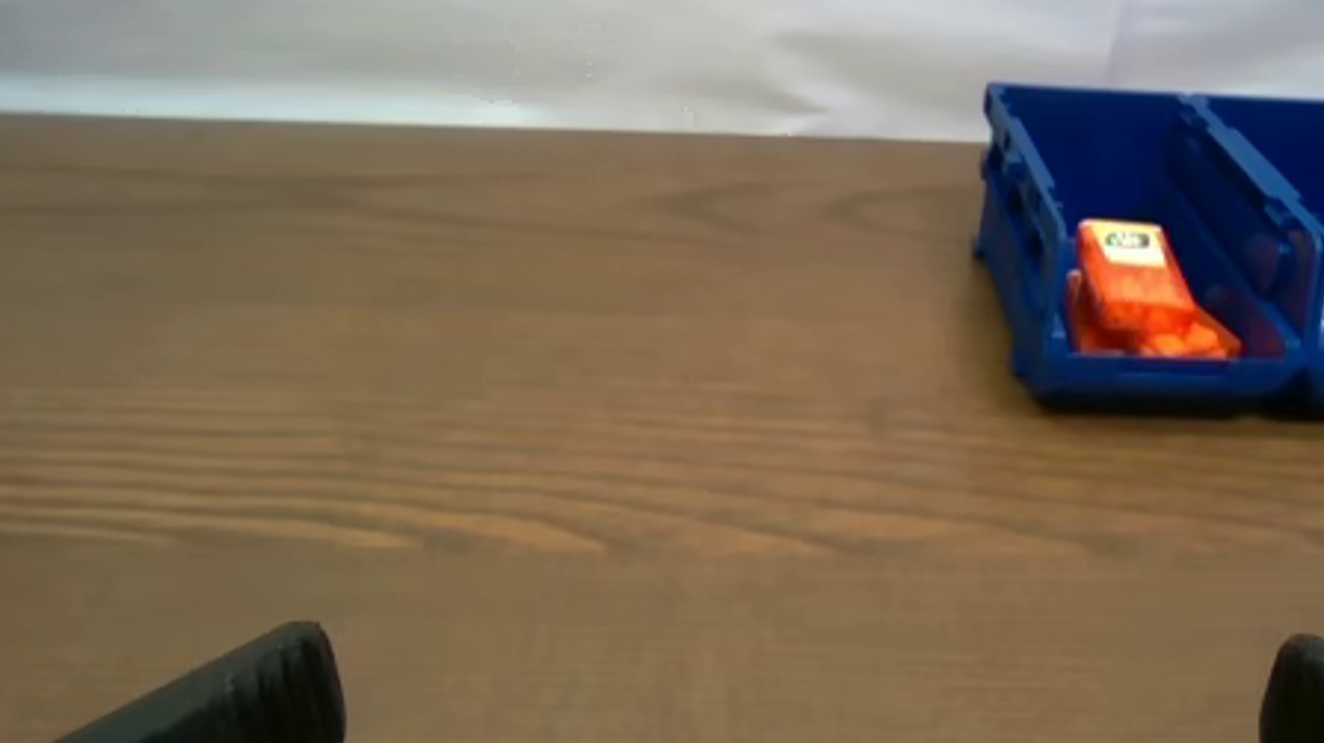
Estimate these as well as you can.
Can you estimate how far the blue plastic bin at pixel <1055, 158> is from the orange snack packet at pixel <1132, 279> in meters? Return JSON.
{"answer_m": 0.110}
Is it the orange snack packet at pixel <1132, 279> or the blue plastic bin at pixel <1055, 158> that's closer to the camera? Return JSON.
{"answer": "orange snack packet"}
